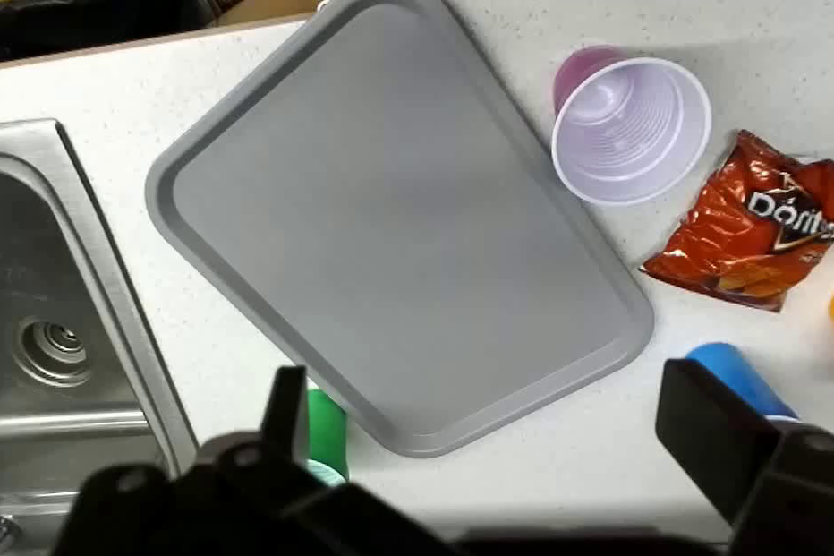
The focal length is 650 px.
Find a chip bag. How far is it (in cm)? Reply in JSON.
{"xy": [771, 225], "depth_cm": 49.6}
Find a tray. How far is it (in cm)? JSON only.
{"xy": [400, 225], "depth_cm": 57.0}
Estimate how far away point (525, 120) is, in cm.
51.3
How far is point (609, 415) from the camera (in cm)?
67.5
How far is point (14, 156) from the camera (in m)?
0.567
